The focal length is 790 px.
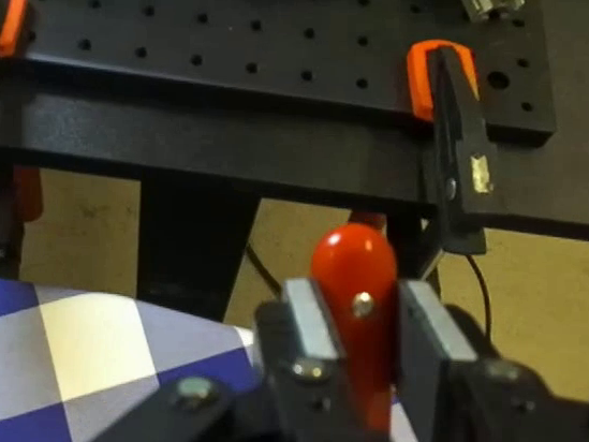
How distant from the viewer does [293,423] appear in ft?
0.356

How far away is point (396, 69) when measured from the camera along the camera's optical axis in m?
0.380

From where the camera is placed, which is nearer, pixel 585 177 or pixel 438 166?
pixel 438 166

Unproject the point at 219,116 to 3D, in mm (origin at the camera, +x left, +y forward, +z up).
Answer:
(35, 363, 48)

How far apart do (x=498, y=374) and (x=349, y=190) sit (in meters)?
0.230

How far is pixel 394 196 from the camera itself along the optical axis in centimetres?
36.1

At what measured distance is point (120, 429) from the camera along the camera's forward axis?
0.350ft

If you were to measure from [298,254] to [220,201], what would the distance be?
732 millimetres

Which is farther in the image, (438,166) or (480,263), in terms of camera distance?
(480,263)

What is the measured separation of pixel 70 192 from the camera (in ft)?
3.931

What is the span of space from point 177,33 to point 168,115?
0.039 metres

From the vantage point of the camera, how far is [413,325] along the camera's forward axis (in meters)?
0.151

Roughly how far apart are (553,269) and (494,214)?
1.103 m

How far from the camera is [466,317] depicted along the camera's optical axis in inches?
6.09

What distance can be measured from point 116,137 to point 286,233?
2.981ft

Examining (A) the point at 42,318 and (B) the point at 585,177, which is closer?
(A) the point at 42,318

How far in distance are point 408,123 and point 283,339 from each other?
243 mm

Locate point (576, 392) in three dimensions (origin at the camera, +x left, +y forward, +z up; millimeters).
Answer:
(-428, 1253, -264)

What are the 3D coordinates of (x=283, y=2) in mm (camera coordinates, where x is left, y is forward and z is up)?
(6, 386, 106)

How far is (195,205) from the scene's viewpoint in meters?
0.518

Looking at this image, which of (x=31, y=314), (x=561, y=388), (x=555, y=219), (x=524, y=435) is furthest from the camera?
(x=561, y=388)

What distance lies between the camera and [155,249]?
587mm

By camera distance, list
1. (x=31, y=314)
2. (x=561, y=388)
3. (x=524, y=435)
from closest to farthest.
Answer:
(x=524, y=435), (x=31, y=314), (x=561, y=388)
